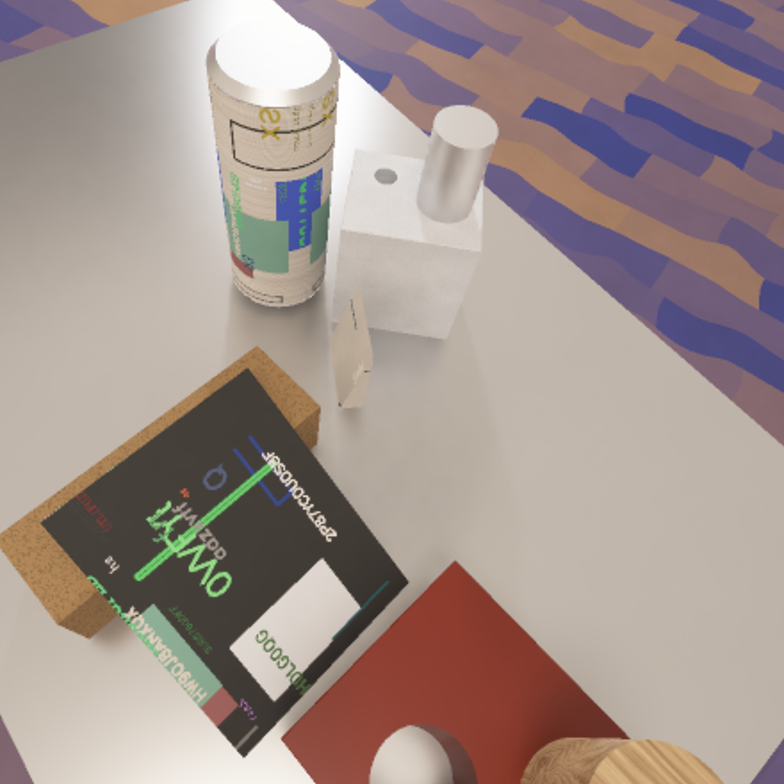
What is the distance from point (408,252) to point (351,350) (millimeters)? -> 55mm.
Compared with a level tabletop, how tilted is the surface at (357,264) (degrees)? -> 90°.
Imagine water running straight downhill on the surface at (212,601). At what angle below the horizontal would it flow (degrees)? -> 28°.
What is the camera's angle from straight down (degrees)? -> 30°.
